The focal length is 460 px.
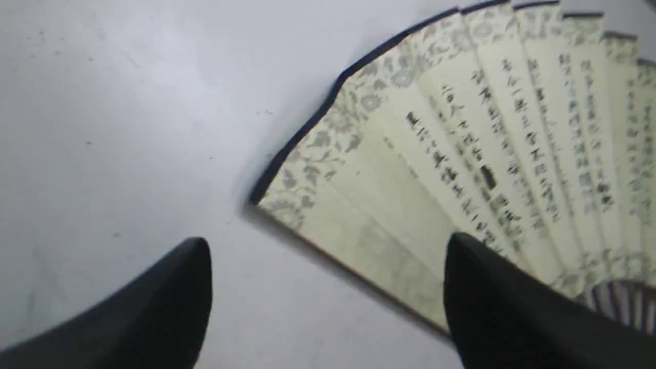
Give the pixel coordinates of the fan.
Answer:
(462, 154)

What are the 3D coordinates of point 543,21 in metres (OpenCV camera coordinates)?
(0.150, -0.093, 0.317)

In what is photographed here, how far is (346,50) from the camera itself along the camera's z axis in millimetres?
230

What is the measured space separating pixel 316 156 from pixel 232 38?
0.205ft

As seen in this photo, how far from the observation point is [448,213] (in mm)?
246

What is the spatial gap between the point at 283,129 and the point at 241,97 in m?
0.02

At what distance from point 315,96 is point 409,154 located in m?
0.06

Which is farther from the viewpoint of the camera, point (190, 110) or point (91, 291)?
point (190, 110)

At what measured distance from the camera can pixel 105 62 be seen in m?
0.17

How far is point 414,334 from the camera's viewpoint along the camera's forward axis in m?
0.23

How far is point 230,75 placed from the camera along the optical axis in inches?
7.72

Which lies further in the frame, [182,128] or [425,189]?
[425,189]

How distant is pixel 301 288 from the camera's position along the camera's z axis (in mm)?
199

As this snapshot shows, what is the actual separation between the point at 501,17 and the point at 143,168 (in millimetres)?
237

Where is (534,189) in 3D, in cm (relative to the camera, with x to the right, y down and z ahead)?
(13.1, 2.0, 28.7)

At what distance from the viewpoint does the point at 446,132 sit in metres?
0.25

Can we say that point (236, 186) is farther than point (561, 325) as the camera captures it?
Yes

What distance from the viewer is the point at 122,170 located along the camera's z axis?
16.9cm
